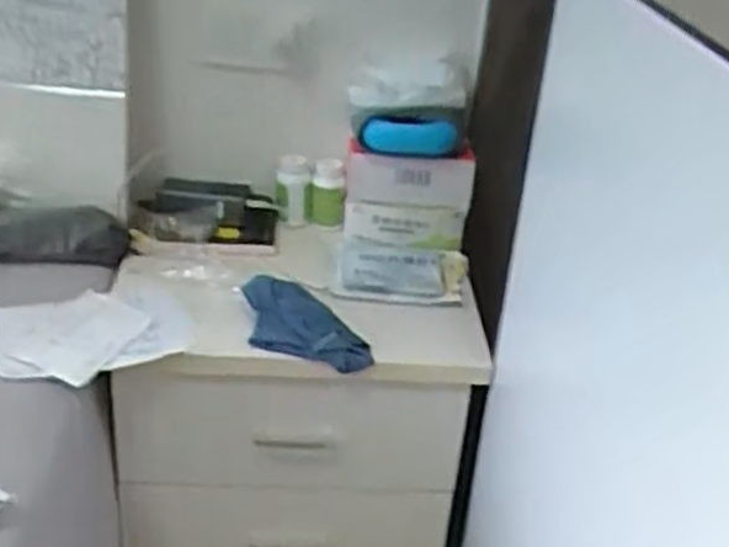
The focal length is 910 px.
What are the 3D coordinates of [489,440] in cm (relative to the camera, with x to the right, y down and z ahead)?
(16.3, 21.8, 118.7)

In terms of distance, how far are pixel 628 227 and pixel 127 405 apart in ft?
2.067

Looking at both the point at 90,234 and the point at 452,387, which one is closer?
the point at 452,387

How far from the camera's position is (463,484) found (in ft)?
4.049

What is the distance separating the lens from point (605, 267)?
1.079 meters

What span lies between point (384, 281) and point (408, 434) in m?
0.204

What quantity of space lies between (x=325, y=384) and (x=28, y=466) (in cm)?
34.4

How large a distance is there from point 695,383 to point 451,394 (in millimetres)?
323

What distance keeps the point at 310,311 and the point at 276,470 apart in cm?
22.4

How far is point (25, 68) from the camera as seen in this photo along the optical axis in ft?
3.668

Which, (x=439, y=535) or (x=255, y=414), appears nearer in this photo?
(x=255, y=414)

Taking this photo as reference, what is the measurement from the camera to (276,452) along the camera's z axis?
1158mm

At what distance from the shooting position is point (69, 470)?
102.3 centimetres

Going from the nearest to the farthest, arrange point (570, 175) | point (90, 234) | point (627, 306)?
point (570, 175)
point (627, 306)
point (90, 234)

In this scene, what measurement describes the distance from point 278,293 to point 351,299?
148 mm

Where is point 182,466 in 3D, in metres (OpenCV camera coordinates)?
(-0.232, 0.246, 1.169)

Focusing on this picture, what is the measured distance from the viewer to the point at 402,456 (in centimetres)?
118.5

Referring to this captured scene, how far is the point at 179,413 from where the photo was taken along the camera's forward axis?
1.110 metres

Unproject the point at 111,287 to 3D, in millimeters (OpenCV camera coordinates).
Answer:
(-328, 18, 1191)

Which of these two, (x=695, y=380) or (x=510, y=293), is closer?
(x=510, y=293)

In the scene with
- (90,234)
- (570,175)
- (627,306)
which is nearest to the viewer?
(570,175)

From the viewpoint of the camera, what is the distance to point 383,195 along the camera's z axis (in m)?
1.251

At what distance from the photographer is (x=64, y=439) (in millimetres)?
1013
